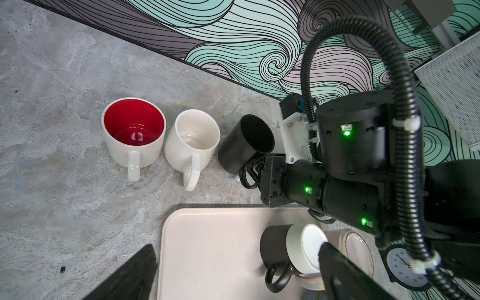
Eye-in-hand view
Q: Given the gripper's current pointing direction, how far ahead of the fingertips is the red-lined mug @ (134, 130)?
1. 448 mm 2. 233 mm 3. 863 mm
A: 2. 233 mm
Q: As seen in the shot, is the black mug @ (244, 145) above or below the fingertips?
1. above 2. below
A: 1. above
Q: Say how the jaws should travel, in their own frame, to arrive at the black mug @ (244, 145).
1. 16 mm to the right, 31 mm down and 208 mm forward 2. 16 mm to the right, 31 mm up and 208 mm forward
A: 1. 16 mm to the right, 31 mm down and 208 mm forward
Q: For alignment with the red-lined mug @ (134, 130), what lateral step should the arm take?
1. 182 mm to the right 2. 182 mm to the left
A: 2. 182 mm to the left
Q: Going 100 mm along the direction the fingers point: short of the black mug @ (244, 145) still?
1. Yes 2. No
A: 1. Yes
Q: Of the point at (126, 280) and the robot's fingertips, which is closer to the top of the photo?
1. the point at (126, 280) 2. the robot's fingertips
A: 2. the robot's fingertips
